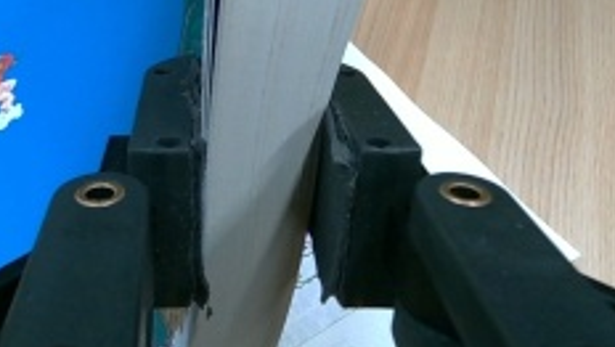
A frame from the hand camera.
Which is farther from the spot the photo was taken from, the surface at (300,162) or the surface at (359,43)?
The surface at (359,43).
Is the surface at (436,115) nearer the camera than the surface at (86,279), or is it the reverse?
The surface at (86,279).
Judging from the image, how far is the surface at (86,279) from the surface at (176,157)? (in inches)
0.9in.
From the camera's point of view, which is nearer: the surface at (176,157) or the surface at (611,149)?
The surface at (176,157).
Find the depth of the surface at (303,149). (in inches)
3.6in.
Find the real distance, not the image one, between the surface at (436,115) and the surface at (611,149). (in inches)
2.3in.
